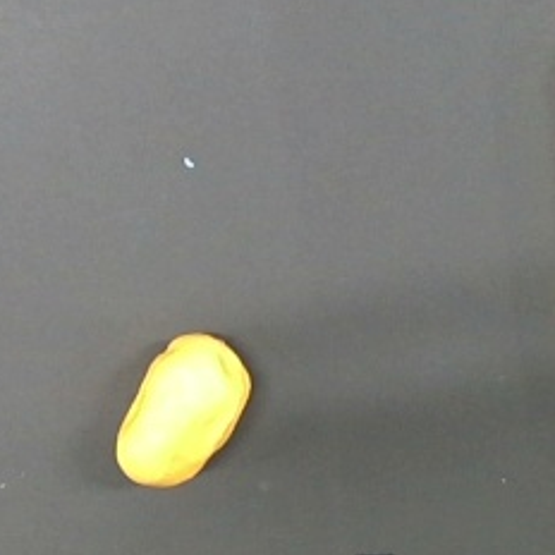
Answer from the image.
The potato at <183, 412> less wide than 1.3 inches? no
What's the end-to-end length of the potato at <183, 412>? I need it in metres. 0.093 metres
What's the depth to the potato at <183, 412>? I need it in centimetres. 50.5 centimetres
